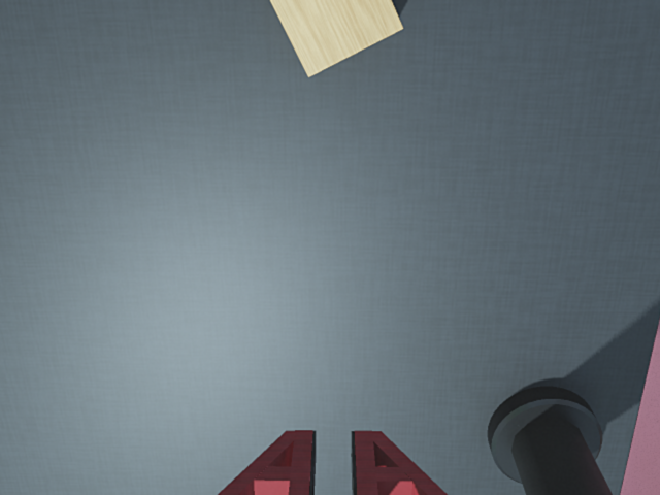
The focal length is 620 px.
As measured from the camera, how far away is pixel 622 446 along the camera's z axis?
530 millimetres

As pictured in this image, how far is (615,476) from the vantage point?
1.781 feet

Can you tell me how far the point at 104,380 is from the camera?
0.521 metres

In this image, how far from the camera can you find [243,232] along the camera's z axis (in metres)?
0.466

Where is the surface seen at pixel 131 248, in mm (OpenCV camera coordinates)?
(-150, 0, 474)

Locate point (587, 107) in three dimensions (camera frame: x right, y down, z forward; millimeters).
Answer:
(174, -95, 422)

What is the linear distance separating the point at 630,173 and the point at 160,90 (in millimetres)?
332

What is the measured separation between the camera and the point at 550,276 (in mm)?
471

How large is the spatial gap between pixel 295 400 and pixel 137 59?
292mm

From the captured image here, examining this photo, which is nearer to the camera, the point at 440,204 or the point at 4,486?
the point at 440,204

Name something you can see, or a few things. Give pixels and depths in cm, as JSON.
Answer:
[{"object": "cube", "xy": [334, 28], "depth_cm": 35.1}]

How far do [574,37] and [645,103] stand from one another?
6.8 centimetres

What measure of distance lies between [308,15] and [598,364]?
35.2 cm

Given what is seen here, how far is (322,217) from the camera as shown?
18.06 inches

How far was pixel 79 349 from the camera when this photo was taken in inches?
20.08

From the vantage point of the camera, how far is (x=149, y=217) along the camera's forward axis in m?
0.463
